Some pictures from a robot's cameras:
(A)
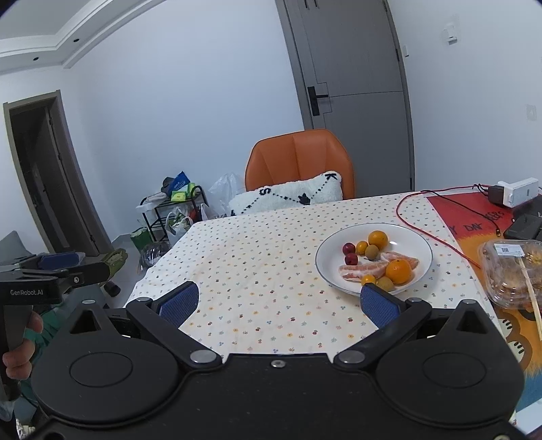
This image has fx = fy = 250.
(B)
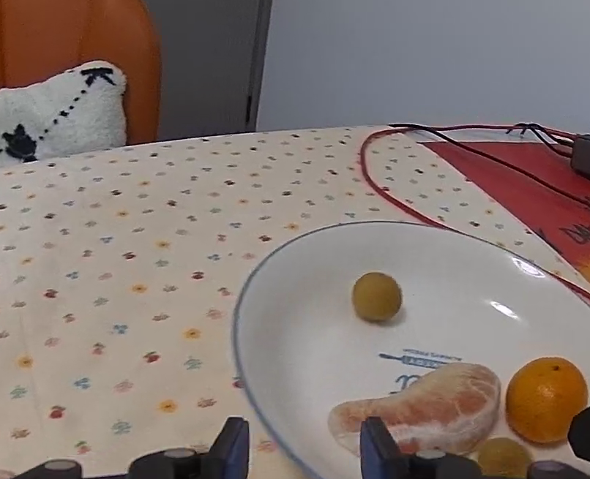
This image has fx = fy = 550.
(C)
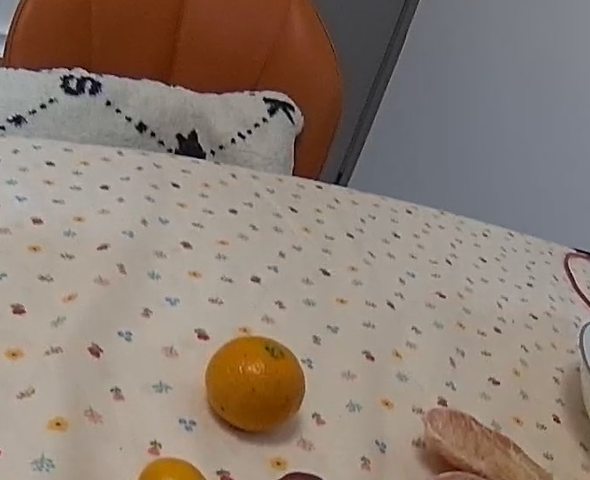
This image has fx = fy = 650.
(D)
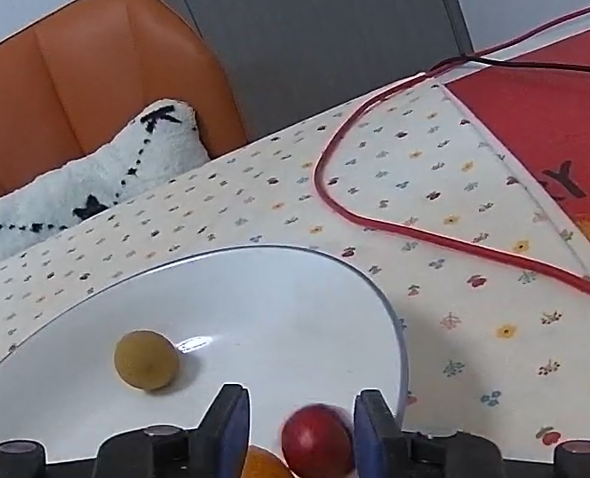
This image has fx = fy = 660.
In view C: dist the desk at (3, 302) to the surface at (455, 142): 159.0 cm
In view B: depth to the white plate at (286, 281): 27.6 cm
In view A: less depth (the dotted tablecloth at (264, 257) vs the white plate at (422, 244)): The white plate
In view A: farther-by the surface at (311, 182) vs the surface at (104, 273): 87.6 cm
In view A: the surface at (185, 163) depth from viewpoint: 218.1 cm
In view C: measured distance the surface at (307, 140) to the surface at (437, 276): 49.8 cm
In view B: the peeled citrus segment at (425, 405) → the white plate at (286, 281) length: 9.5 cm
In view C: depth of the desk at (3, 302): 26.7 cm
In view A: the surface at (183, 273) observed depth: 54.9 cm
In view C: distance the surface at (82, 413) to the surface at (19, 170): 22.8 cm
